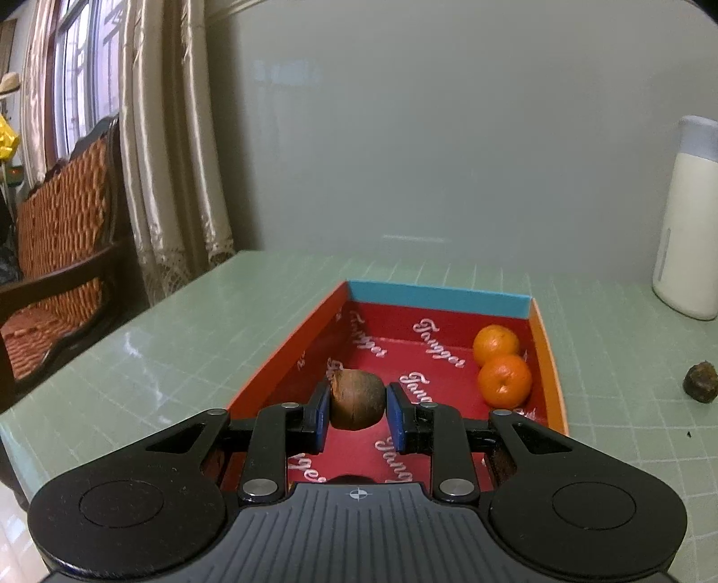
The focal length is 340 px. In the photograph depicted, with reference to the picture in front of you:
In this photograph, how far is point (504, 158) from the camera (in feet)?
1.39

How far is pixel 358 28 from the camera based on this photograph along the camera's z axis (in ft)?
1.32

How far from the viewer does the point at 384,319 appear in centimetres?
30.1

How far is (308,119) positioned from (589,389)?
1.844 feet

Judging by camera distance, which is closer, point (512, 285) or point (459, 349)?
point (459, 349)

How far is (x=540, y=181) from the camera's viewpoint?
41.4 centimetres

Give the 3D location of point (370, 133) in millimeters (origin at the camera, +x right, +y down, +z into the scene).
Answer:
(19, -282, 483)

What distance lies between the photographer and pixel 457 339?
0.939ft

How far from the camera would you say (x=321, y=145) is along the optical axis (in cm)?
52.3

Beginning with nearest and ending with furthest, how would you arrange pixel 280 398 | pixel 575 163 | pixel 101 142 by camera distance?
1. pixel 280 398
2. pixel 575 163
3. pixel 101 142

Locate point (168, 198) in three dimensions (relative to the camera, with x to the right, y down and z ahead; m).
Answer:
(-0.359, -0.211, 0.535)

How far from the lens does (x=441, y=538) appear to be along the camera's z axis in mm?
46

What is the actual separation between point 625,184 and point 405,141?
352mm

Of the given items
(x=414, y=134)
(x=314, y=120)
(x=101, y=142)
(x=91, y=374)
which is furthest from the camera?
(x=101, y=142)

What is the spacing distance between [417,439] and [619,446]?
0.18 meters

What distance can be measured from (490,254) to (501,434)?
461mm

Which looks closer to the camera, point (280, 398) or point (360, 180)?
point (280, 398)

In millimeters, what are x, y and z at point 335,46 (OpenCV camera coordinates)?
(-38, -438, 431)

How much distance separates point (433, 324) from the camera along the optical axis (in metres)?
0.29

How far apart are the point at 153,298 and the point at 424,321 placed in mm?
576

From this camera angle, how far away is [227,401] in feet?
0.80

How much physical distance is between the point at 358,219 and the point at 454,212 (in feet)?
0.54

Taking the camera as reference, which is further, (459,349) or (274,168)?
(274,168)
